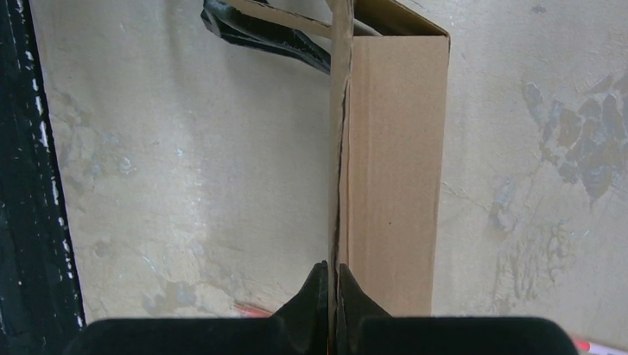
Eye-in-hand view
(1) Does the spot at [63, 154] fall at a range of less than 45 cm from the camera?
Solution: yes
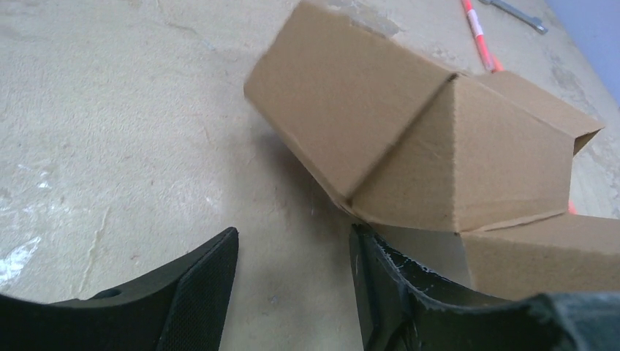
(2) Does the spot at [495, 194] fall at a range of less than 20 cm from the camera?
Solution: yes
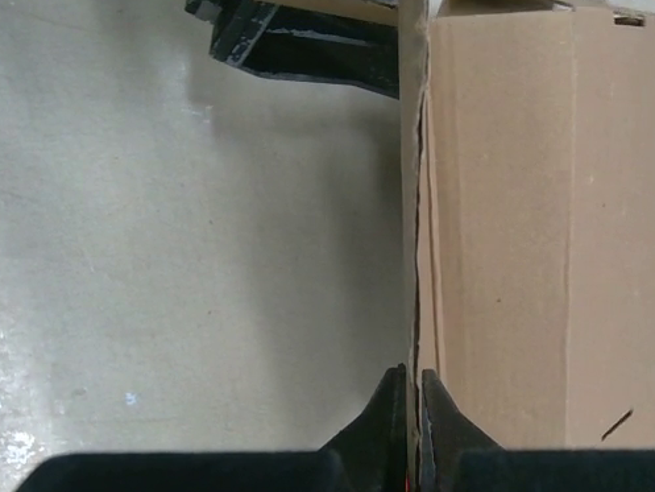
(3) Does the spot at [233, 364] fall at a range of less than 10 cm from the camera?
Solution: no
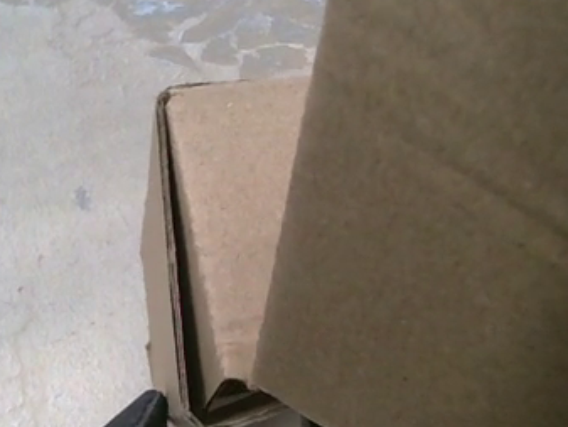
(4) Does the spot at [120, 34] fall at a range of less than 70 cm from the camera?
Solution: yes
